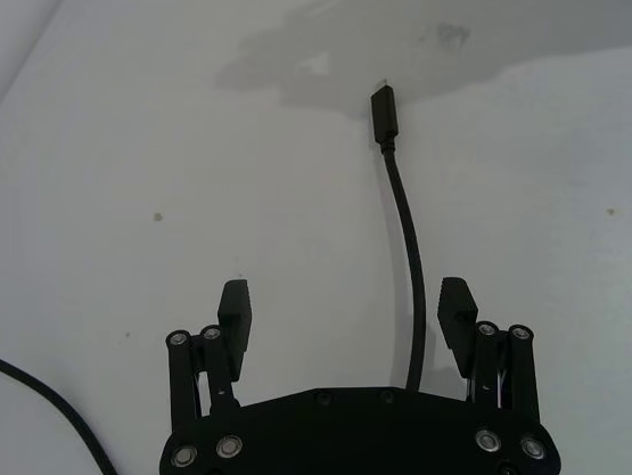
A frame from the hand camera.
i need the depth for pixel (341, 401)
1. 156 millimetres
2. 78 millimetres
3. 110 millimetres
3
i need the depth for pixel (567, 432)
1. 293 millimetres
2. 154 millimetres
2
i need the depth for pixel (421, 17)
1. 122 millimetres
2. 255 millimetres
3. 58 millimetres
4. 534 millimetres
2
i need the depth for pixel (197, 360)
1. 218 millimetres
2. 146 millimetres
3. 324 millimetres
2
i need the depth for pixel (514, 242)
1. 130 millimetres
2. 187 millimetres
2
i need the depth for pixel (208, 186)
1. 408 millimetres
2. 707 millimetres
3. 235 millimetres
3
